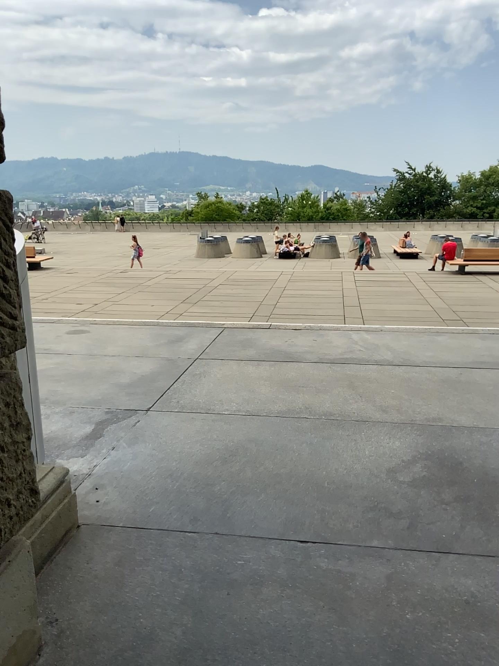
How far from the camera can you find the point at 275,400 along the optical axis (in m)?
4.03

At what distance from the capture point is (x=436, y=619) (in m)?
1.89

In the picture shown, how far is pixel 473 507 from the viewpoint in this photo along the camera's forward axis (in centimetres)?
258

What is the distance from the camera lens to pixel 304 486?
278 centimetres

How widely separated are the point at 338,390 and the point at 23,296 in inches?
117

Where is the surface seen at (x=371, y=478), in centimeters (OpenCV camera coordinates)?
(62, 76, 285)

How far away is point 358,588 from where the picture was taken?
2.05 m

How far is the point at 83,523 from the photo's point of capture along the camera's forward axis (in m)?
2.47

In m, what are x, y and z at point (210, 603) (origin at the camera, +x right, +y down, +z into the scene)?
(-0.14, 0.97, 1.97)

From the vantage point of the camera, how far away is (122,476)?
2.89 meters

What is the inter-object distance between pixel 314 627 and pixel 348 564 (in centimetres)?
37

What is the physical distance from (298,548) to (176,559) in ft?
1.63

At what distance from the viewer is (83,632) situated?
6.03 ft

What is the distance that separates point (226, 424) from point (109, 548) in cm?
142

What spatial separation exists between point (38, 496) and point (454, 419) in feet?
8.94

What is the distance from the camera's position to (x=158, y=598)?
78.5 inches

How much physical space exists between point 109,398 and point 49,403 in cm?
41

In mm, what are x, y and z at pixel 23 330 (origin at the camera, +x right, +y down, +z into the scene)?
(-653, -2, 1593)
